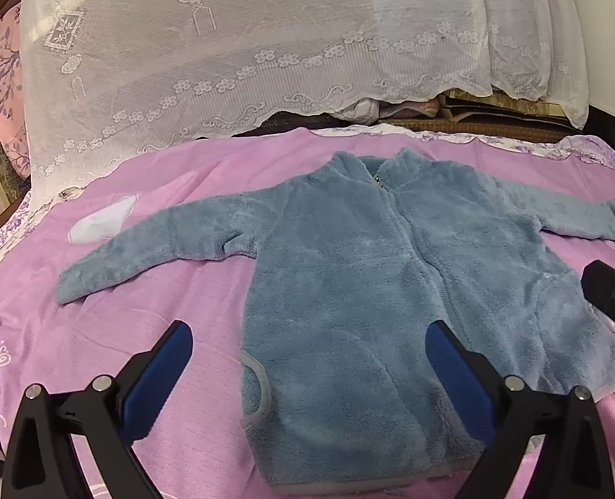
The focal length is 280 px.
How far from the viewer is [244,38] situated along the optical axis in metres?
0.54

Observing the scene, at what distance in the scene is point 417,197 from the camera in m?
0.36

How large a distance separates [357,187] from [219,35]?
543 mm

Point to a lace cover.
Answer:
[264,35]

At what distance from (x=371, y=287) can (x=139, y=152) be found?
778 mm

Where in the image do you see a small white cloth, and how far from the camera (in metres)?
(99,223), 0.402 metres

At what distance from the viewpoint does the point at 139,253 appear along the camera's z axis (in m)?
0.29

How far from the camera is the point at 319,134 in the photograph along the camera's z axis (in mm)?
590

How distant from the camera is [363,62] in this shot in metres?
0.56

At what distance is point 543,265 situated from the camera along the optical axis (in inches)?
8.99

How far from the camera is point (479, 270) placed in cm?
23.4

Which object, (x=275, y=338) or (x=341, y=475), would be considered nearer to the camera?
(x=341, y=475)

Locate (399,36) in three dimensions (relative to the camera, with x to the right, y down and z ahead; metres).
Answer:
(0.213, -0.491, 0.492)

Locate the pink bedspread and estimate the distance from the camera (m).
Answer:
(163, 310), 0.248 m

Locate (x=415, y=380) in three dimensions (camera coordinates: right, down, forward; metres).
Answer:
(0.072, 0.088, 0.166)

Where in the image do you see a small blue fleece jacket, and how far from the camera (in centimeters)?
(384, 293), 23.4 centimeters

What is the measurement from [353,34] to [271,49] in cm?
20.0

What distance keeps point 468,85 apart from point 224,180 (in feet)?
1.95

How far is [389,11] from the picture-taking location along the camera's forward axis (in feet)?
1.51

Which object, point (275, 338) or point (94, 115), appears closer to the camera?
point (275, 338)

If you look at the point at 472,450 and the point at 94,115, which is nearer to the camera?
the point at 472,450
